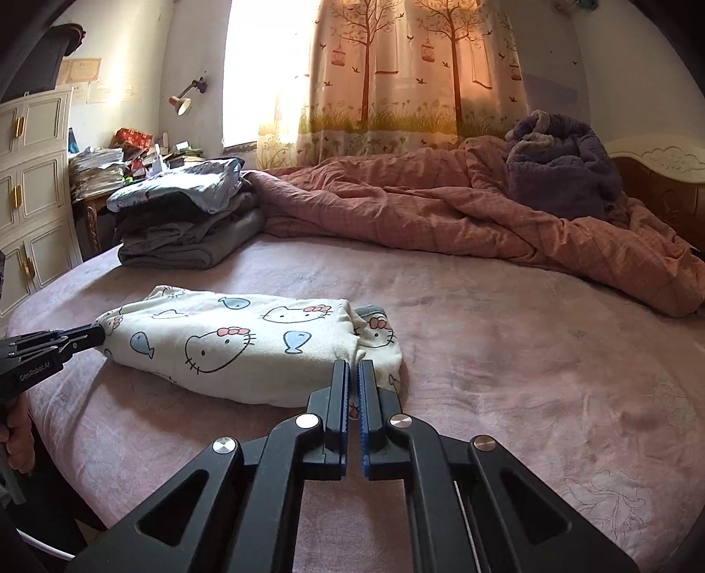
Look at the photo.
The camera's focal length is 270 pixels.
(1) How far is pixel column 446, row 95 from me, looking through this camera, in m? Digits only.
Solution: 1.007
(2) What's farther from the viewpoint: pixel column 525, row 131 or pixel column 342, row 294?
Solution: pixel column 525, row 131
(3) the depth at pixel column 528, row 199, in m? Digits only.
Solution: 0.556
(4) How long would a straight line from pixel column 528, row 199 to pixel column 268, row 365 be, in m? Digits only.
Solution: 0.709
